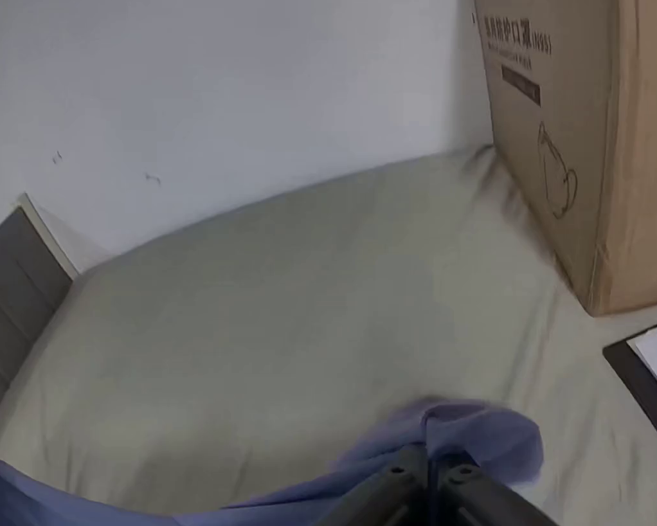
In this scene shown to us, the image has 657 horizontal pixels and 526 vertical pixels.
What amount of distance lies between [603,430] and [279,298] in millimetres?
483

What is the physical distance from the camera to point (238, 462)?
37.6 centimetres

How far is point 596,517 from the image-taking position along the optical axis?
0.616 ft

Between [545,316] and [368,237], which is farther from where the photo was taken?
[368,237]

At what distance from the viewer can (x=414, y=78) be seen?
0.766 m

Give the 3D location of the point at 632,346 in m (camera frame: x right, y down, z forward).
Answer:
(0.314, 0.085, 0.282)

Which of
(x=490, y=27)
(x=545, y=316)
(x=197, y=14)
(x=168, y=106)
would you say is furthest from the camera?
(x=168, y=106)

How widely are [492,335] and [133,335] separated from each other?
671 millimetres

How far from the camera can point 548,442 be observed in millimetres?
259

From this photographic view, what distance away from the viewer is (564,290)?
388 millimetres

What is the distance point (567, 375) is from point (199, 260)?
76.2 centimetres

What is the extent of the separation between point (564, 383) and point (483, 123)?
69.5cm

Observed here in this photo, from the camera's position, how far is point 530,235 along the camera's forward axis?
0.494m

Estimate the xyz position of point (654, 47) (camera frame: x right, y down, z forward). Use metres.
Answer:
(0.229, -0.178, 0.168)

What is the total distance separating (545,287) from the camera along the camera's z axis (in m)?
0.403

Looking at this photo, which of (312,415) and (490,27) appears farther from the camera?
(490,27)

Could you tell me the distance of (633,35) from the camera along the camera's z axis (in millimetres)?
171

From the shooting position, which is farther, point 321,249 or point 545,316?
point 321,249

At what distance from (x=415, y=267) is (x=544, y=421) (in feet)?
0.964

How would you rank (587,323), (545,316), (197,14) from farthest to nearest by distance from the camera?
(197,14) > (545,316) > (587,323)

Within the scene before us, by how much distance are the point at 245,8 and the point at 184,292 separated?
638 millimetres

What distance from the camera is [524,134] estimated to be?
0.516m

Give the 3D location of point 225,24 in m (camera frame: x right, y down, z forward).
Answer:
(-0.275, -0.551, 0.745)
